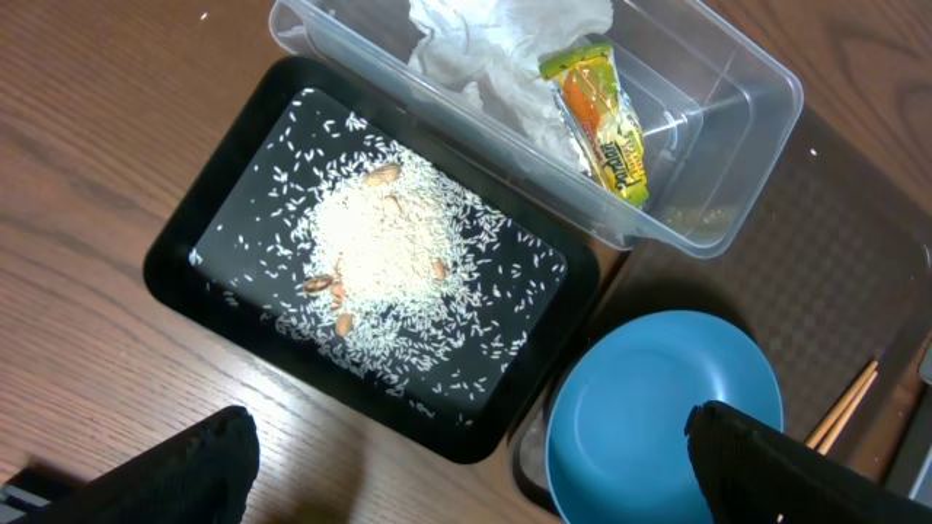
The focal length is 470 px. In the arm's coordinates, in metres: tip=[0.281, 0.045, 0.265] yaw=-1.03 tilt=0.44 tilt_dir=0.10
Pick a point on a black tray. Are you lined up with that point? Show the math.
Black tray: pixel (179, 284)
Spot straight below the gripper: (397, 286)
Offset right in the image ≈ -0.154 m
Offset up in the image ≈ 0.002 m
Image right, in the arm's axes = (cos(yaw), sin(yaw)) = (cos(-1.03), sin(-1.03)) = (0.515, -0.857)
Image up, in the arm's axes = (-sin(yaw), cos(yaw)) = (0.857, 0.515)
Move = offset right · image right + offset up · image up = -0.154 · (0.515, -0.857) + 0.002 · (0.857, 0.515) = (-0.078, 0.133) m
Goal = tip + move = (0.281, 0.045) + (-0.078, 0.133) = (0.203, 0.178) m
Length of the move = √((-0.078)² + 0.133²) = 0.154 m
Lined up (within 0.02 m)? 0.154 ≥ 0.02, so no
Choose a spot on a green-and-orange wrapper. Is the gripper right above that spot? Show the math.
Green-and-orange wrapper: pixel (593, 102)
Spot straight below the gripper: (397, 286)
Offset right in the image ≈ 0.137 m
Offset up in the image ≈ 0.136 m
Image right, in the arm's axes = (cos(yaw), sin(yaw)) = (cos(-1.03), sin(-1.03)) = (0.515, -0.857)
Image up, in the arm's axes = (-sin(yaw), cos(yaw)) = (0.857, 0.515)
Move = offset right · image right + offset up · image up = 0.137 · (0.515, -0.857) + 0.136 · (0.857, 0.515) = (0.187, -0.047) m
Goal = tip + move = (0.281, 0.045) + (0.187, -0.047) = (0.468, -0.002) m
Length of the move = √(0.187² + (-0.047)²) = 0.193 m
Lined up (within 0.02 m)? 0.193 ≥ 0.02, so no
